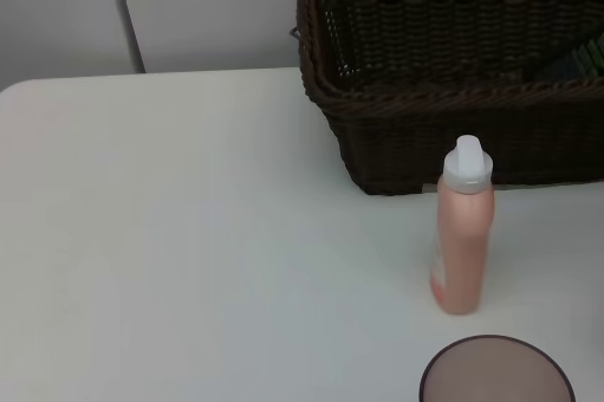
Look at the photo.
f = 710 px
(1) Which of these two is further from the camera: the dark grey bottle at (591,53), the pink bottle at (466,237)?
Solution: The dark grey bottle is more distant.
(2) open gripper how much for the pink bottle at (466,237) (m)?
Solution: I'd put it at 0.031 m.
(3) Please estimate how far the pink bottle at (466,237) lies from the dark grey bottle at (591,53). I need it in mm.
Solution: About 185 mm.
